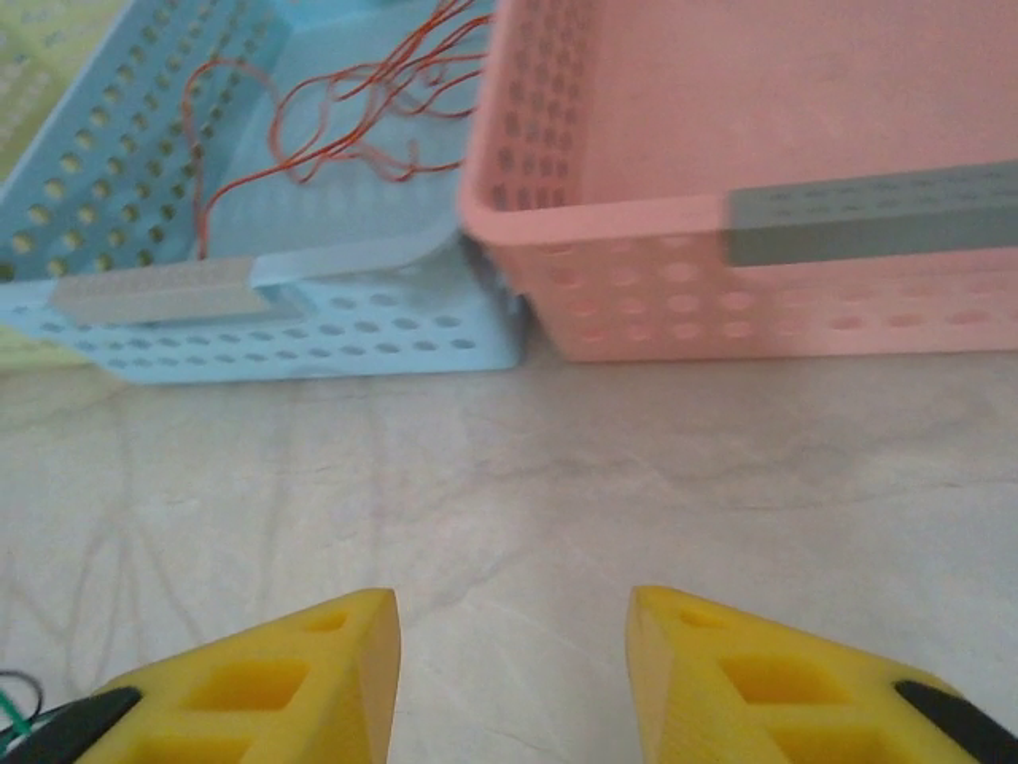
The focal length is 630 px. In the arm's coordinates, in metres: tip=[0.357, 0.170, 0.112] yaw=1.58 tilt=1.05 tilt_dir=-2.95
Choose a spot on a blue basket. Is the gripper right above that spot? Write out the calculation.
Blue basket: at (341, 274)
Where the gripper would land: (615, 691)
Offset right in the image ≈ -0.050 m
Offset up in the image ≈ 0.093 m
Image right, in the arm's axes = (cos(yaw), sin(yaw)) = (cos(1.58), sin(1.58)) = (-0.009, 1.000)
Image up, in the arm's axes = (-sin(yaw), cos(yaw)) = (-1.000, -0.009)
Move = offset right · image right + offset up · image up = -0.050 · (-0.009, 1.000) + 0.093 · (-1.000, -0.009) = (-0.093, -0.051) m
Target = tip + move = (0.357, 0.170) + (-0.093, -0.051) = (0.264, 0.119) m
Distance to move = √((-0.093)² + (-0.051)²) = 0.106 m
Lined up (within 0.02 m)? 0.106 ≥ 0.02, so no
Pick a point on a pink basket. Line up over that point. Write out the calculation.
Pink basket: at (662, 142)
Where the gripper would land: (615, 691)
Offset right in the image ≈ 0.042 m
Offset up in the image ≈ 0.204 m
Image right, in the arm's axes = (cos(yaw), sin(yaw)) = (cos(1.58), sin(1.58)) = (-0.009, 1.000)
Image up, in the arm's axes = (-sin(yaw), cos(yaw)) = (-1.000, -0.009)
Move = offset right · image right + offset up · image up = 0.042 · (-0.009, 1.000) + 0.204 · (-1.000, -0.009) = (-0.204, 0.040) m
Target = tip + move = (0.357, 0.170) + (-0.204, 0.040) = (0.153, 0.210) m
Distance to move = √((-0.204)² + 0.040²) = 0.208 m
Lined up before the move (within 0.02 m)? 0.208 ≥ 0.02, so no
